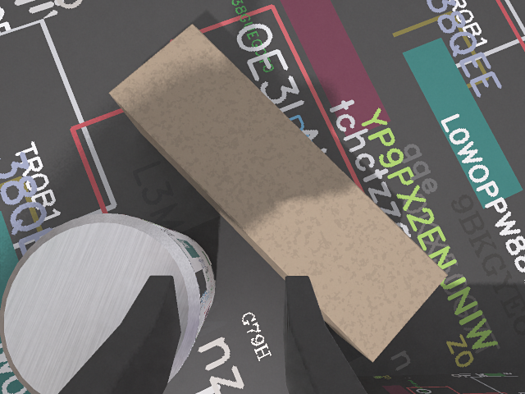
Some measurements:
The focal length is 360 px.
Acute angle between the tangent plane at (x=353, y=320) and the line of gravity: 90 degrees
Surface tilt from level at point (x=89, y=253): 0 degrees
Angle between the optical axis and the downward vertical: 10 degrees
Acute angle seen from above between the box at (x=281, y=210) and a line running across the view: 45 degrees
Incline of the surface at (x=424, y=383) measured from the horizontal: 90 degrees
